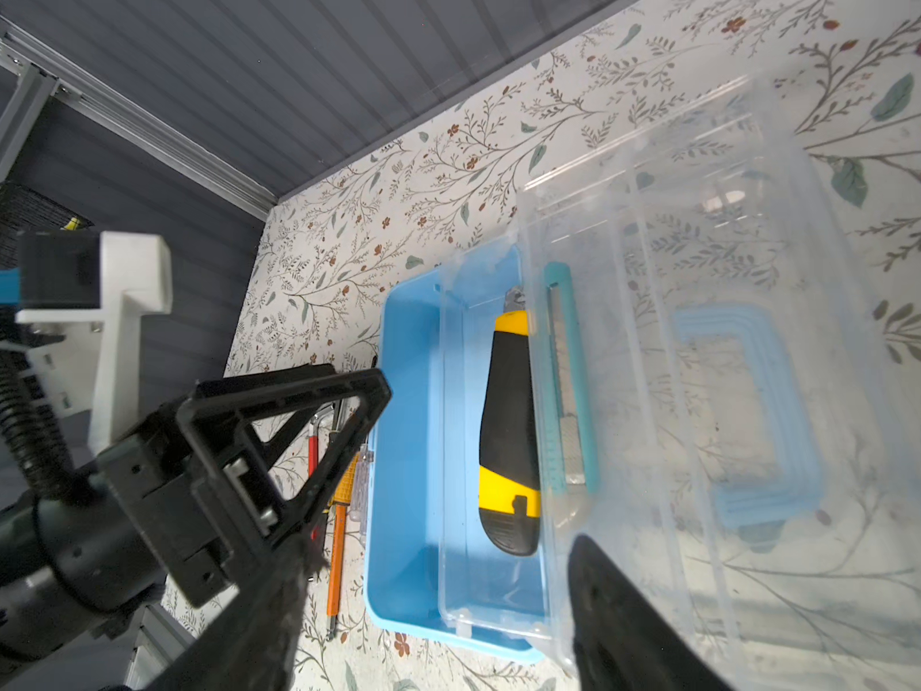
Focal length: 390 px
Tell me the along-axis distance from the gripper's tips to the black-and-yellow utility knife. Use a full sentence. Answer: Along the gripper's pointing direction, the black-and-yellow utility knife lies ahead of the fingertips by 12.7 centimeters.
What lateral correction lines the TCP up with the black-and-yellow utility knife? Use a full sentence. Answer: To be in line with the black-and-yellow utility knife, the fingertips should slide 4.4 centimeters right.
